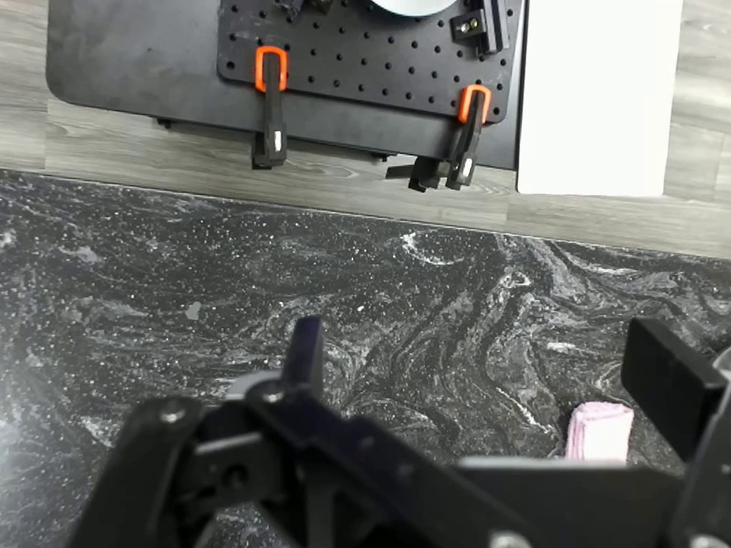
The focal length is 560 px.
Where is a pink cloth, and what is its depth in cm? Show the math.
Position in the image: (601, 421)
Opposite edges: (568, 428), (629, 435)
Apparent span = sqrt((629 - 568)^2 + (435 - 428)^2) = 61 px
Physical span ≈ 7.1 cm
Depth = focal length * physical span / apparent span = 560 * 7.1 / 61 = 65.2 cm
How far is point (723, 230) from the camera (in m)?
1.419
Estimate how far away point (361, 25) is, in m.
0.536
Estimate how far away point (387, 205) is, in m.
0.942
